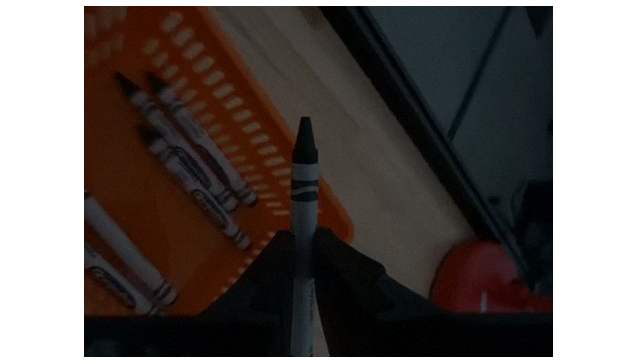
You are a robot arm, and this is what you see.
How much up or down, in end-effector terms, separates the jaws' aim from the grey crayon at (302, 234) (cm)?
Seen from the wrist camera, the grey crayon at (302, 234) sits off the gripper axis vertically, at 0.9 cm up.
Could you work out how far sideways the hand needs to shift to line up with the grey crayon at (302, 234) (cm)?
Measured left/right from the fingertips, the grey crayon at (302, 234) sits 0.2 cm left.
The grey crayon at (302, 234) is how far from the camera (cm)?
The range from the camera to the grey crayon at (302, 234) is 9.8 cm.
